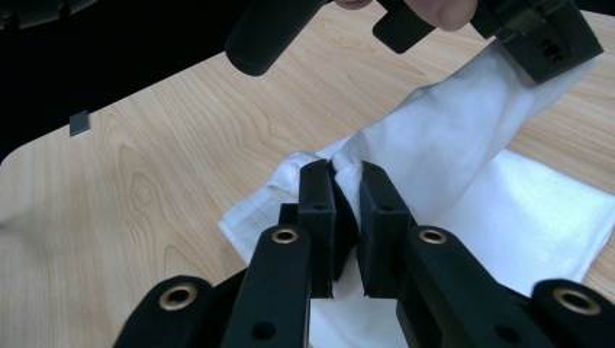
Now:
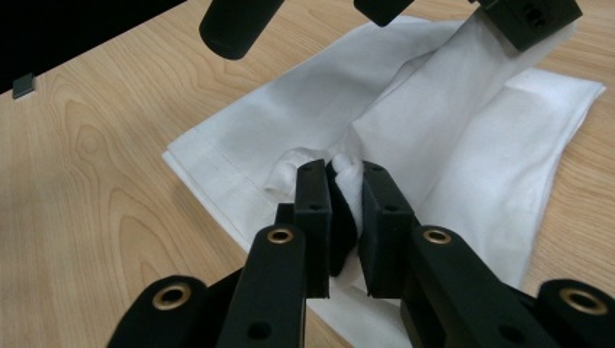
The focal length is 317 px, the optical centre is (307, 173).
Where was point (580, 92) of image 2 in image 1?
[606, 208]
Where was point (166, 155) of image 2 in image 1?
[220, 224]
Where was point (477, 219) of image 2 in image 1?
hidden
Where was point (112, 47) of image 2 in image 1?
[160, 90]
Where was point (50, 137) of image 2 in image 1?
[105, 181]
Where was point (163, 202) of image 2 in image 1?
[214, 266]
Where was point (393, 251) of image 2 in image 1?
on the gripper
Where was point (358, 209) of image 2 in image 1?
moved
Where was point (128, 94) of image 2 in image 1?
[177, 145]
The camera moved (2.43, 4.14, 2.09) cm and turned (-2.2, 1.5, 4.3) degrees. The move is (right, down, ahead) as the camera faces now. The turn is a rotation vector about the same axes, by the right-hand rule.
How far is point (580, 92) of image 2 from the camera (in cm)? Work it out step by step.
In image 1: (606, 208)
Lens distortion: small
Corrected for the turn = (606, 208) rotated by (2.2, -1.5, -4.3) degrees = (591, 173)
Parallax in y = 173 - 92 = 81 px
Pixels from centre = 173 - 173 = 0 px
Depth = (focal length · move down - pixels from centre · move ahead) / parallax = (317 · 4.14 - 0 · 2.09) / 81 = (1312.38 - 0) / 81 = 1312.38 / 81 = 16.2 cm
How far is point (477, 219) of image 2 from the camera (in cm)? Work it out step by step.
In image 1: hidden, so can't triangulate
Depth ≈ 13.9 cm
